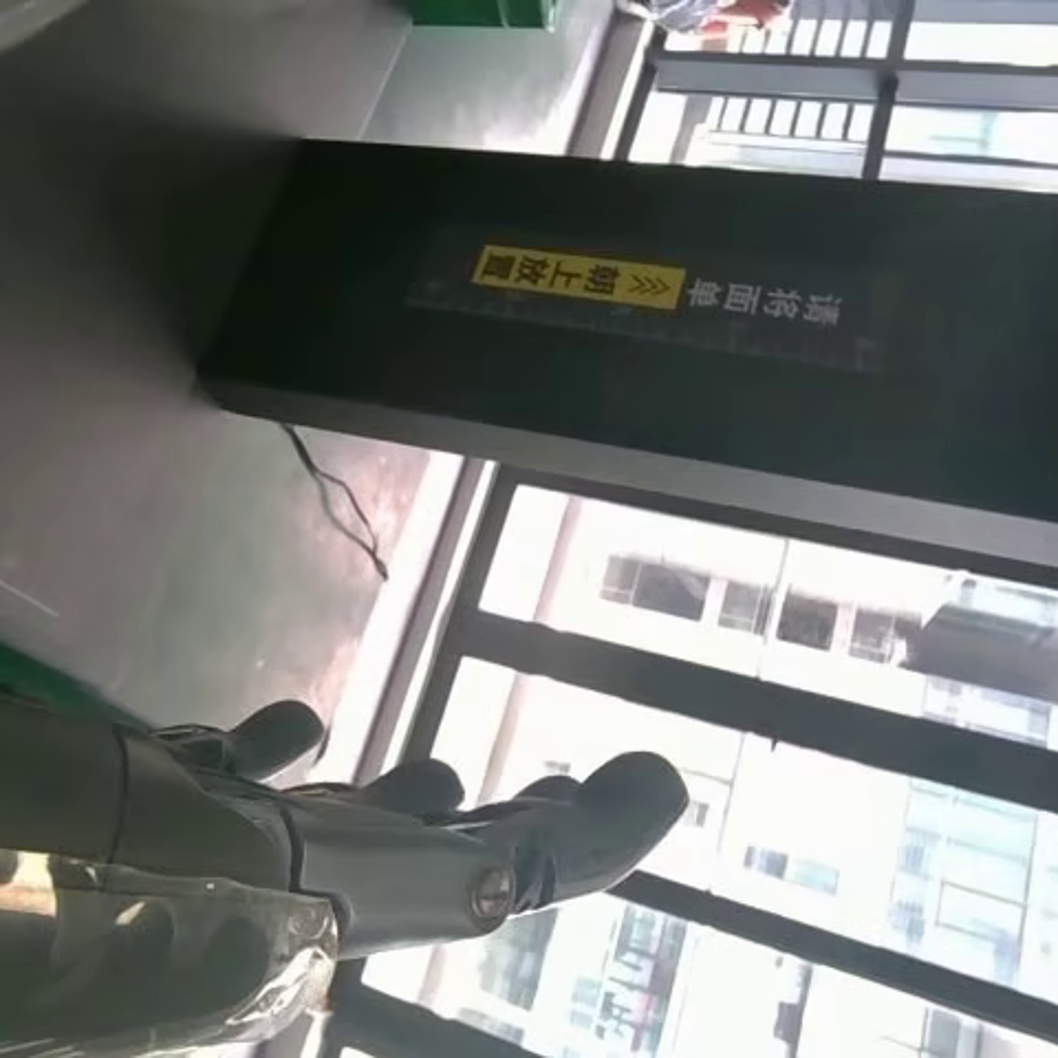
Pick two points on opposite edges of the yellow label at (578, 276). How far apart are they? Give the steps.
True size ≈ 9.1 cm
Opposite edges: (476, 263), (681, 290)
Apparent size = sqrt((681 - 476)^2 + (290 - 263)^2) = 207 px
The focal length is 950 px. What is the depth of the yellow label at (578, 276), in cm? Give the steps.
Distance from the camera = focal length * true size / apparent size = 950 * 9.1 / 207 = 41.8 cm
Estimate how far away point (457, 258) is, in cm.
42.6
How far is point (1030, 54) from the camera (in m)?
3.16
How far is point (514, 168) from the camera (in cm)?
43.3
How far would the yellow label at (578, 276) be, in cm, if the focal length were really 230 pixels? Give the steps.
Distance from the camera = focal length * true size / apparent size = 230 * 9.1 / 207 = 10.1 cm
